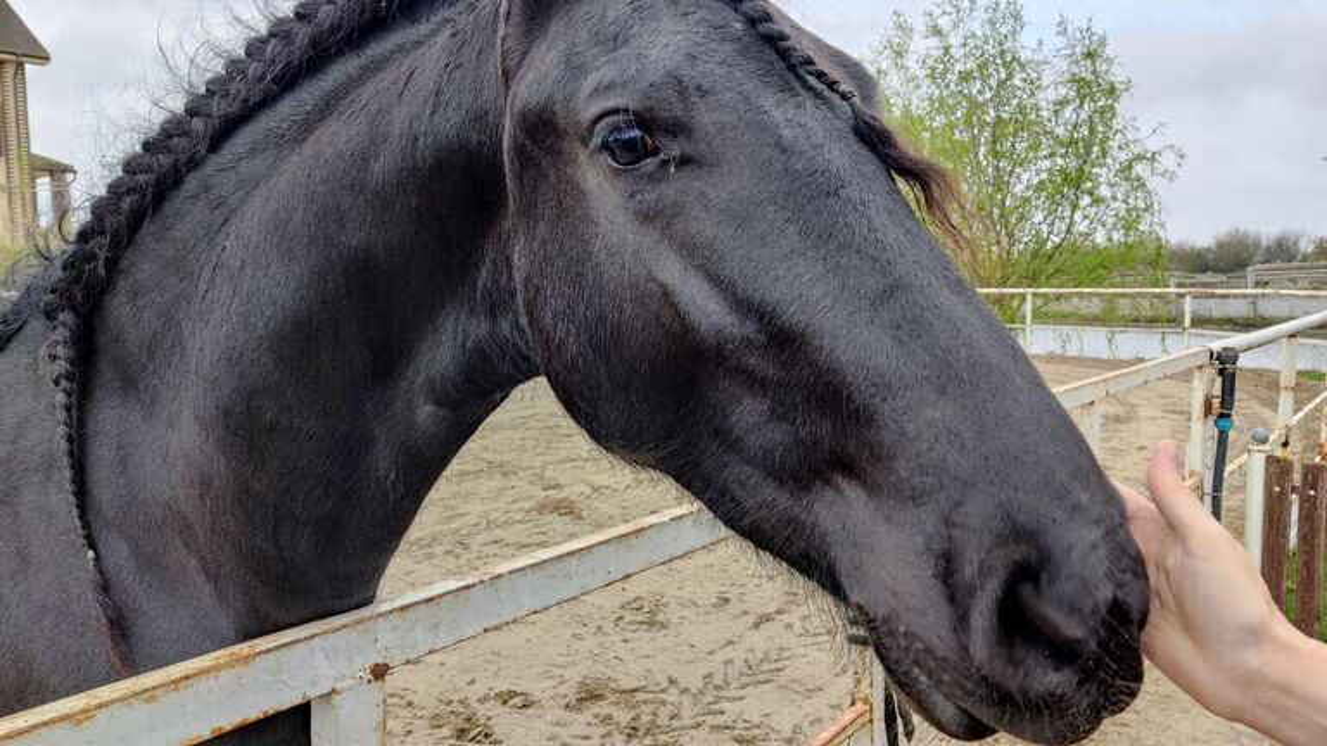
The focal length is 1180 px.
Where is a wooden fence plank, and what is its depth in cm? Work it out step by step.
Location: (1277, 525)
Endpoints: (1277, 605), (1279, 458)
Size in the image = √((1279 - 1277)² + (605 - 458)²) = 147 px
Physical size ≈ 50.0 cm
Distance = focal length × physical size / size in the image = 1180 × 50.0 / 147 = 401.4 cm
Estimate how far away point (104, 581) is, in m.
1.576
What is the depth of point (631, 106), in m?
1.351
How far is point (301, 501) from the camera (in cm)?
155.7
